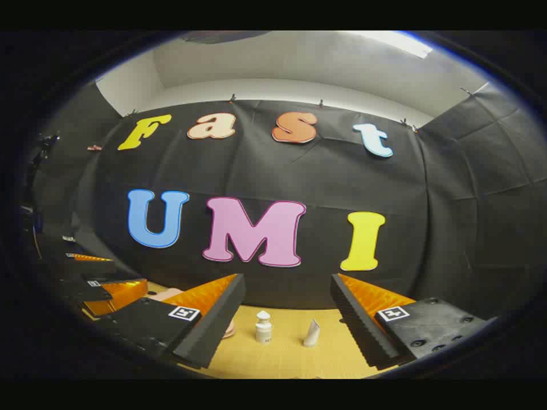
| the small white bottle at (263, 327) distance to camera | 36.1 centimetres. |
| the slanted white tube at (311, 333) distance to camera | 33.0 centimetres. |
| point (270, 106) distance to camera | 69.8 centimetres. |
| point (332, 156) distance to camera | 62.9 centimetres. |
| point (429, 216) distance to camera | 57.3 centimetres. |
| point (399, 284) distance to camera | 56.5 centimetres. |
